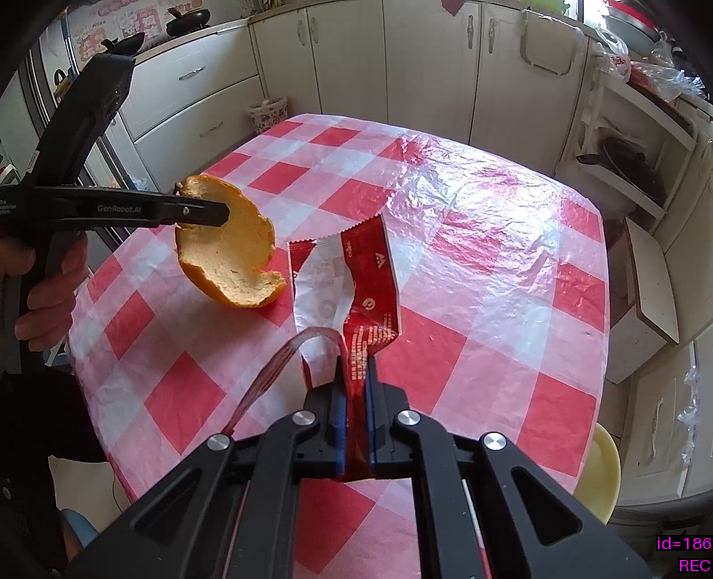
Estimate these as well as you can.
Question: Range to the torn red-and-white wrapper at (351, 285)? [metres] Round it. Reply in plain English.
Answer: The depth is 0.15 m.

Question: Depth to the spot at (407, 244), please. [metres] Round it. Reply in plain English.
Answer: Roughly 0.21 m from the viewpoint.

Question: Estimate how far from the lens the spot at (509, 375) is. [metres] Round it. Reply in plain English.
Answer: I'd say 0.15 m.

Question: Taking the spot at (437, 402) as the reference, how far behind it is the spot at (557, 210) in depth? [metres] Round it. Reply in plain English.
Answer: My estimate is 0.08 m.

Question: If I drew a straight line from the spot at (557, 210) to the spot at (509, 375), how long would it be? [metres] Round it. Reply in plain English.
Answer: It's about 0.20 m.

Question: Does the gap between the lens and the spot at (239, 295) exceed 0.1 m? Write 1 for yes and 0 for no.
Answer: 1

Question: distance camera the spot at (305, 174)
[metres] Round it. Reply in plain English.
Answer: Around 0.28 m.

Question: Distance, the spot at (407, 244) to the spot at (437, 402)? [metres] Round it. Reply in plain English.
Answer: It comes to 0.12 m.

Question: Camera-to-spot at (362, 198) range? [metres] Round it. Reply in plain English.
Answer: Its depth is about 0.25 m.

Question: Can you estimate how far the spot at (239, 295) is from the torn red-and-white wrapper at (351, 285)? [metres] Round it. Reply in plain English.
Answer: My estimate is 0.07 m.

